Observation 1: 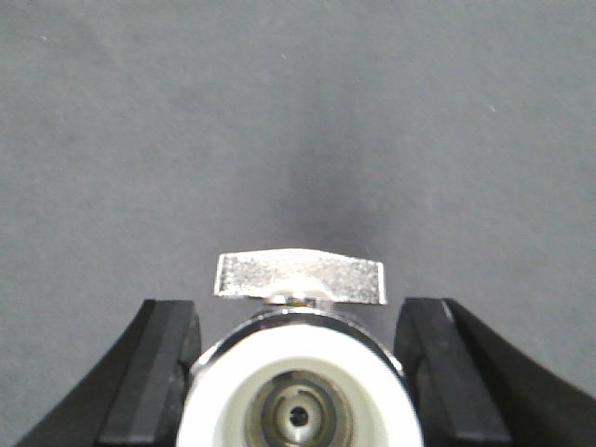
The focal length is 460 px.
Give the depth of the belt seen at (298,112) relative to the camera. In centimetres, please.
49.5 cm
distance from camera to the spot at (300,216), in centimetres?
45.0 cm
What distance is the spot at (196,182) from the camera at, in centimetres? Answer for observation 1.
45.8 cm
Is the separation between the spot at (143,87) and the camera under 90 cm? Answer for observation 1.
yes
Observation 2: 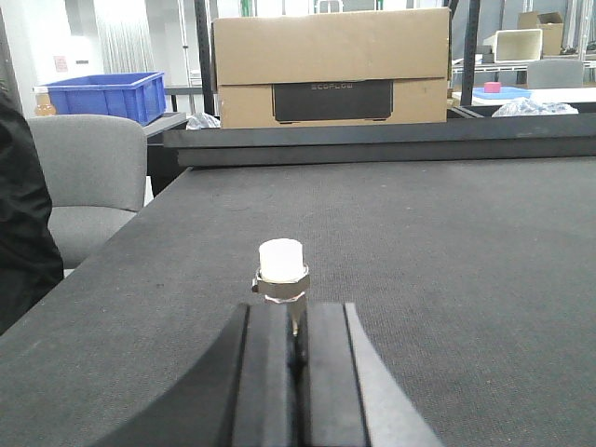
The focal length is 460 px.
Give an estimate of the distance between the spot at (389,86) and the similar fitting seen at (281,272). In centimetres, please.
66.1 cm
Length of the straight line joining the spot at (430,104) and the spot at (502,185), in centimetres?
23.7 cm
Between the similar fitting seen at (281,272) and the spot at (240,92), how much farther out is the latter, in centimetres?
58.5 cm
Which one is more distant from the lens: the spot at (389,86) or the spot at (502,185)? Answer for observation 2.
the spot at (389,86)
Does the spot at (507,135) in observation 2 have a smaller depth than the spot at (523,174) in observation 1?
no
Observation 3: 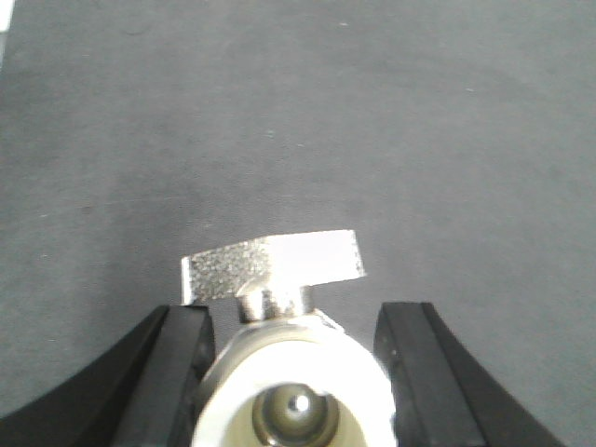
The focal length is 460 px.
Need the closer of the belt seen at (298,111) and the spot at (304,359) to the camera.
the spot at (304,359)
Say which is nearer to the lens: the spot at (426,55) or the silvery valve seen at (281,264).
the silvery valve seen at (281,264)
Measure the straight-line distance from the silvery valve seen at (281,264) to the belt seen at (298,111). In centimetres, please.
37.6 cm
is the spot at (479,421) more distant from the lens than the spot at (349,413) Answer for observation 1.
no
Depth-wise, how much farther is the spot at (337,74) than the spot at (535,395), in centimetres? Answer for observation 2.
59.0 cm
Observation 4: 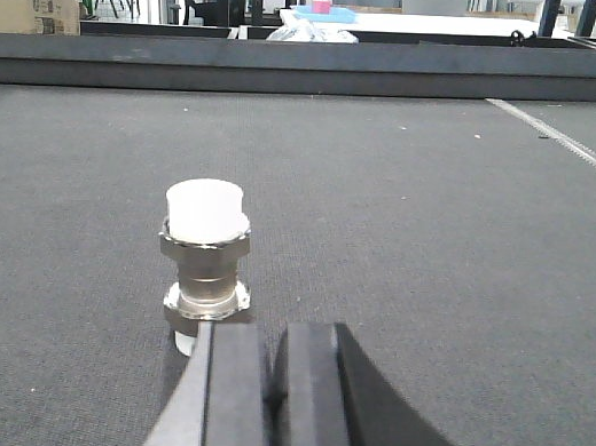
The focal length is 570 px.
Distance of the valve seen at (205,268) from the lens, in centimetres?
30.6 cm
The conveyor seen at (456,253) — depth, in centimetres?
45.2 cm
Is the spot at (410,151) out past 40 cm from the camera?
yes
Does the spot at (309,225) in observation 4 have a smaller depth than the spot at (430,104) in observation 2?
yes
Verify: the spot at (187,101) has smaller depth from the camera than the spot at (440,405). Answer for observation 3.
no
